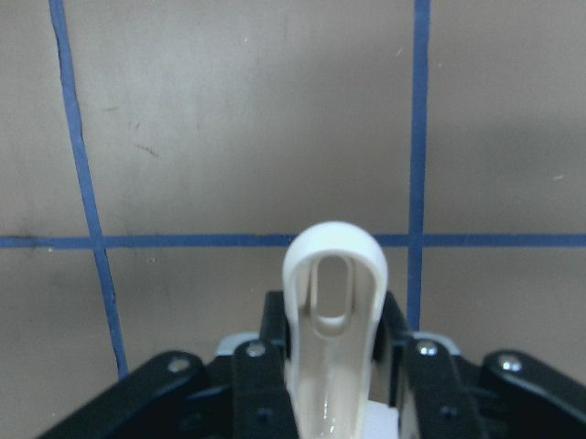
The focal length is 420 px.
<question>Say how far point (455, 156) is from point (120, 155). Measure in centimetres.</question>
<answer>~23.0 cm.</answer>
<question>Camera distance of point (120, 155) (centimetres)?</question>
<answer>~30.1 cm.</answer>
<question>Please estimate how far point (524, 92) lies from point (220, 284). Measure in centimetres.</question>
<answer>~24.1 cm.</answer>
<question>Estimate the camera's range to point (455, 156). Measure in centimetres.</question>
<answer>~27.5 cm.</answer>
